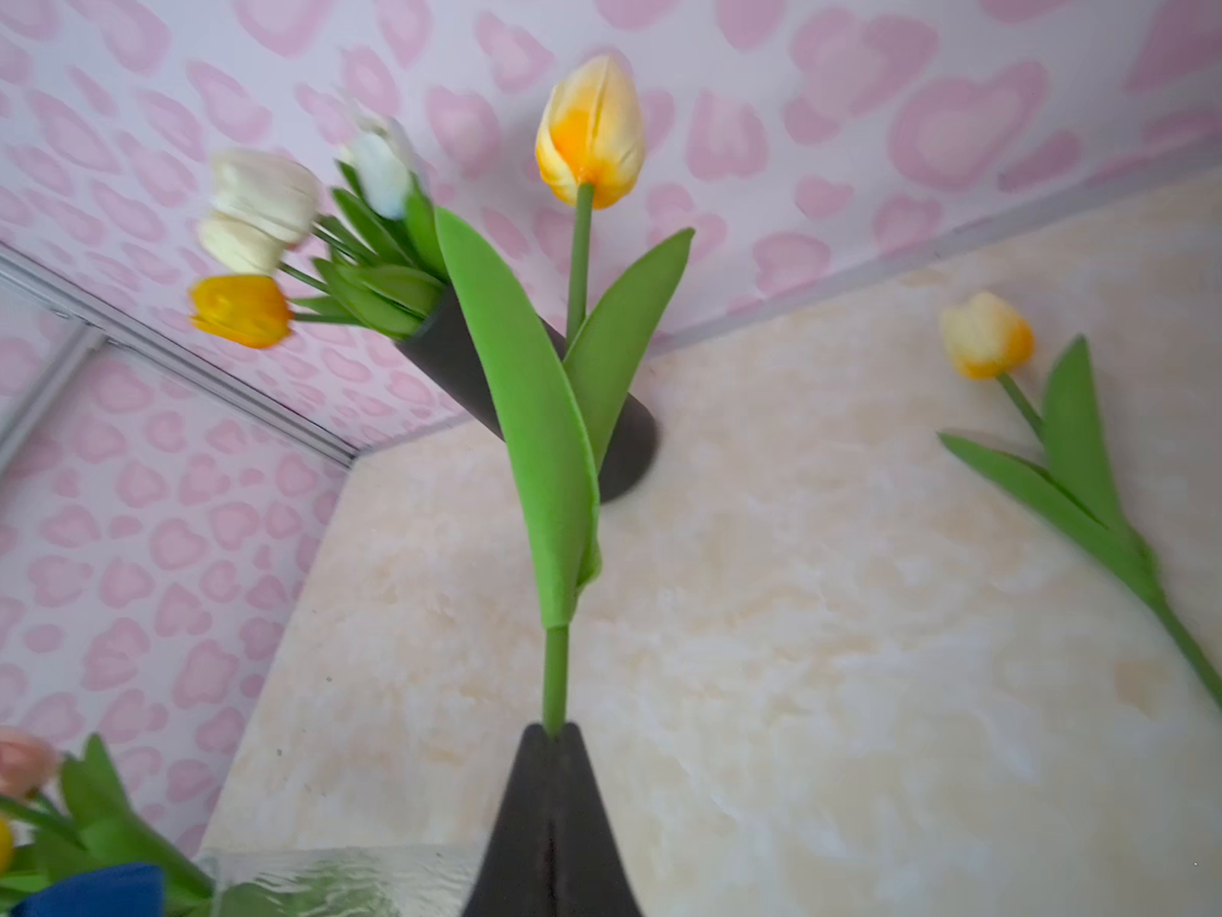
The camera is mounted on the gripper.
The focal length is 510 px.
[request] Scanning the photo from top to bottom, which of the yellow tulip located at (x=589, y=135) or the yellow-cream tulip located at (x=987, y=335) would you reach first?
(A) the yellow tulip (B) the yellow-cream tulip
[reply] (A) the yellow tulip
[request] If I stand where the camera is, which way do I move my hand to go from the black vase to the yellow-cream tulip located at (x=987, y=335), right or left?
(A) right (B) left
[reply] (A) right
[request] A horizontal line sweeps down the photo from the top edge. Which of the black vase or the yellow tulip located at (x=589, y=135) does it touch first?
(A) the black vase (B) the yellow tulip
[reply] (B) the yellow tulip
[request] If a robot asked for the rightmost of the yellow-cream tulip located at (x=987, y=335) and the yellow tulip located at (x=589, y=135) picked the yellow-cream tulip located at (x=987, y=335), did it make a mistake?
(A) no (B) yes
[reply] (A) no
